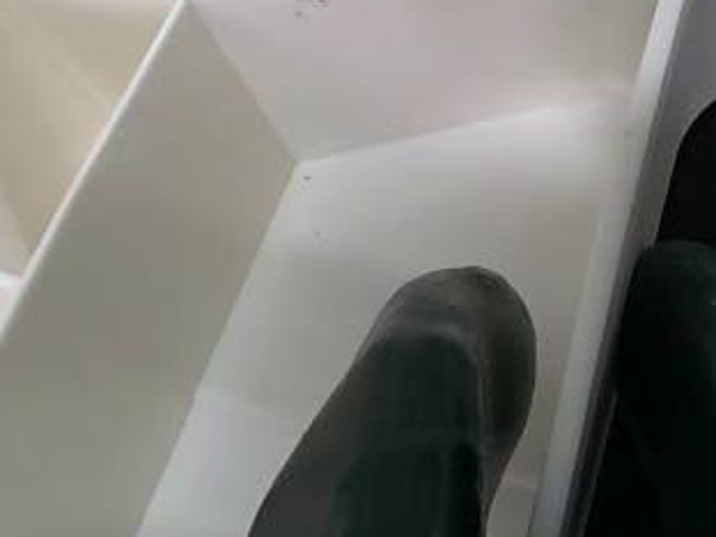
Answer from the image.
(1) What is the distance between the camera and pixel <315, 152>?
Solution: I'd estimate 15.5 cm.
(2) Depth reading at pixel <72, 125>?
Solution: Looks like 15.1 cm.
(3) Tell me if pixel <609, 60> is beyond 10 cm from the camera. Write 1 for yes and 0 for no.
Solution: 1
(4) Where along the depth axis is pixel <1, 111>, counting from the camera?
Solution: Roughly 14.2 cm.
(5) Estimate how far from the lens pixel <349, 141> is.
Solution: 15.3 cm from the camera.
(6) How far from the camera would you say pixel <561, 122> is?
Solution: Maybe 14.4 cm.
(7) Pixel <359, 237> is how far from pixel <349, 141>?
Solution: Close to 1.7 cm.
